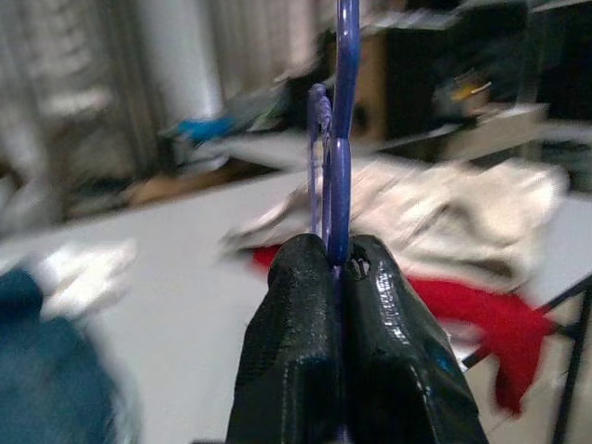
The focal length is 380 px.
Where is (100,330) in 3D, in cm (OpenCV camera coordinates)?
(-21.9, 12.2, 42.6)

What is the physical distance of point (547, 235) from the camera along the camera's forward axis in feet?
1.680

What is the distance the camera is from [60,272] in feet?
1.750

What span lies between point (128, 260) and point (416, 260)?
1.360 feet

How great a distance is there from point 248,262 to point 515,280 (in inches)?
12.89

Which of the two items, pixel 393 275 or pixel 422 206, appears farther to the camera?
pixel 422 206

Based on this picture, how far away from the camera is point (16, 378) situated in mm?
298

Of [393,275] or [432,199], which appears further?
[432,199]

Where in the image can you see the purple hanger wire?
(345, 101)

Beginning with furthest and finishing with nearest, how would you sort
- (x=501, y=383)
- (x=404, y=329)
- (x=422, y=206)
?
(x=422, y=206)
(x=501, y=383)
(x=404, y=329)

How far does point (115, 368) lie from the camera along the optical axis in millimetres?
366

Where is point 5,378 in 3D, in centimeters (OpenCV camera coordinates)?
(-22.6, 12.1, 29.7)

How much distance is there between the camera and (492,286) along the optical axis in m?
0.392

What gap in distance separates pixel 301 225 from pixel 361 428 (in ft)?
1.527

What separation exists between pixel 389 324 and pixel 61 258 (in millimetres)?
651

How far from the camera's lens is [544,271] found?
0.436 m

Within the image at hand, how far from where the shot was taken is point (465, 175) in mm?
609

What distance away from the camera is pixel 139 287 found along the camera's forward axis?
19.90 inches
